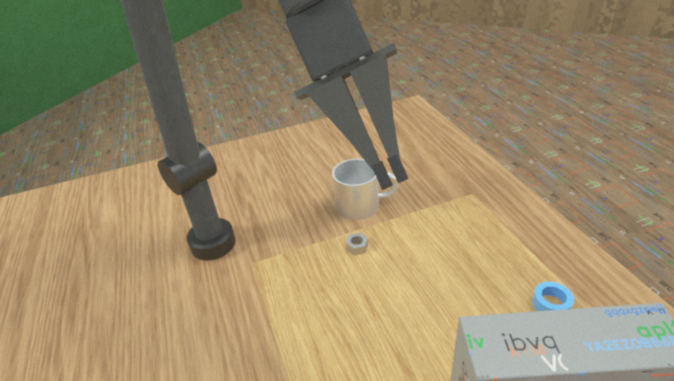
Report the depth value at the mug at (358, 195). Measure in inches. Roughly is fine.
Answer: 31
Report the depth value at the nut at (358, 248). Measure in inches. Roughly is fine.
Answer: 29
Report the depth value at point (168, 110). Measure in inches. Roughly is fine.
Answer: 23
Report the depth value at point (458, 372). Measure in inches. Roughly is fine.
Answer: 16
